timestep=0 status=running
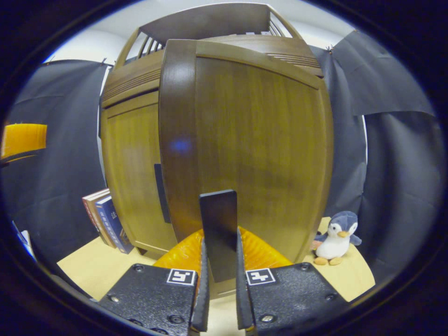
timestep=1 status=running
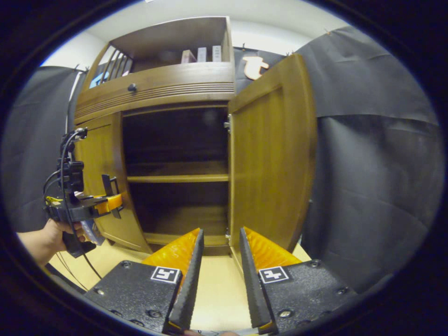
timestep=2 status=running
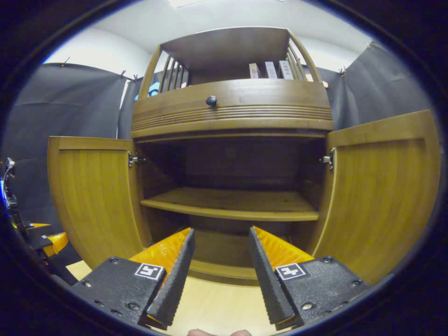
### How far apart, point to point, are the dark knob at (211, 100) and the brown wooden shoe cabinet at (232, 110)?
5.7 centimeters

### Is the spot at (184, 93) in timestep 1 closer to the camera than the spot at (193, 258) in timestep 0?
No

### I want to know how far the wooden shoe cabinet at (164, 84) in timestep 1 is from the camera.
30.9 centimeters

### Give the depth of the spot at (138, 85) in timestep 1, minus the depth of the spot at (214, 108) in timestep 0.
16.5 centimeters

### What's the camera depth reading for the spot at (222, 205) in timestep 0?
11.4 centimeters

